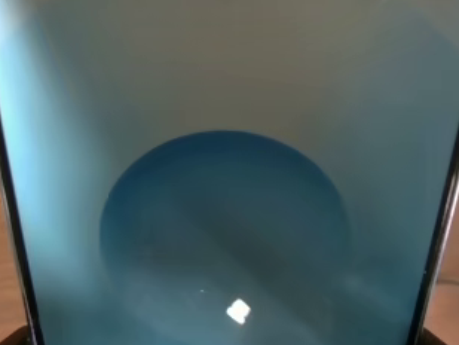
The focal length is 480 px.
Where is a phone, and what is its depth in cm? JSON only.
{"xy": [232, 70], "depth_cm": 6.7}
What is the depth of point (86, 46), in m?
0.065
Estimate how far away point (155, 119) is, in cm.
7.0
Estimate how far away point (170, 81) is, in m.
0.067
